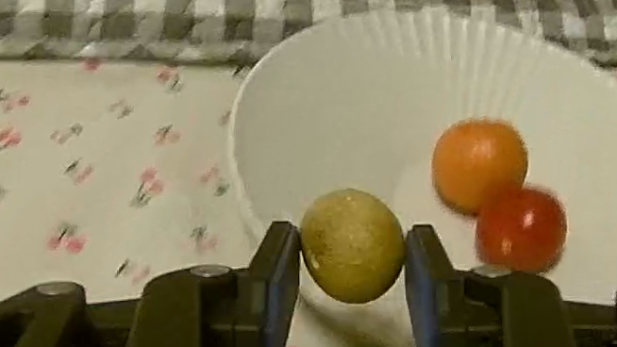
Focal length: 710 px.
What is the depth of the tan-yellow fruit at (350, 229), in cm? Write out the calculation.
Actual size ~ 2.6 cm
Edges: (345, 188), (361, 304)
Size in the image = sqrt((361 - 345)**2 + (304 - 188)**2) = 117 px
Depth = focal length * actual size / size in the image = 710 * 2.6 / 117 = 15.8 cm
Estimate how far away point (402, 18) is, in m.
0.36
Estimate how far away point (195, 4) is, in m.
0.35
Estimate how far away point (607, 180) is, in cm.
31.3
